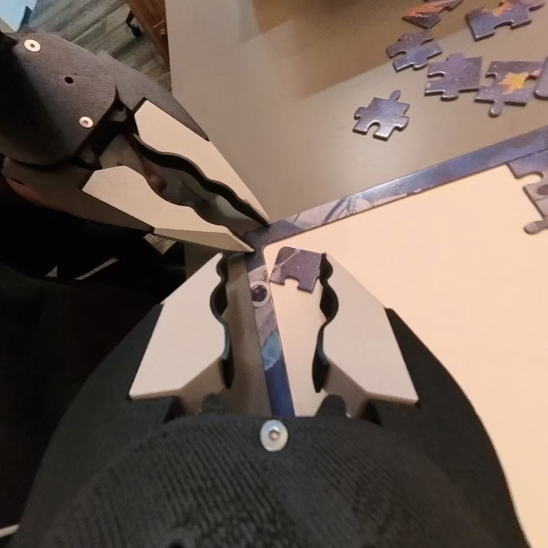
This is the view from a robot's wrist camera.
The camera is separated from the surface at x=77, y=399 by 2.4 in.
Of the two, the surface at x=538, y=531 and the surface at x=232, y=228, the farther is the surface at x=232, y=228.
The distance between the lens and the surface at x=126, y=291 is 9.0 in.
